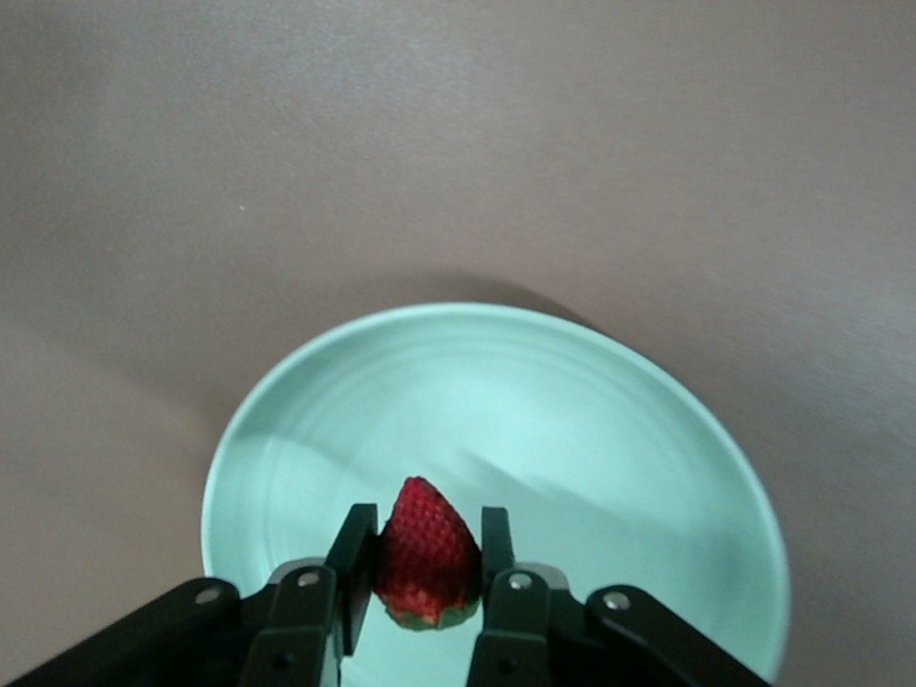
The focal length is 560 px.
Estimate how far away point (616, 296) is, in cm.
18.2
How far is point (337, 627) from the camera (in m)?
0.112
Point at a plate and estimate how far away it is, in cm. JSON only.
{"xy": [286, 415], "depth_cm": 19.4}
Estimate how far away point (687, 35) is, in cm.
16.1
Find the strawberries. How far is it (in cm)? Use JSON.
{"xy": [425, 551], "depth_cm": 13.6}
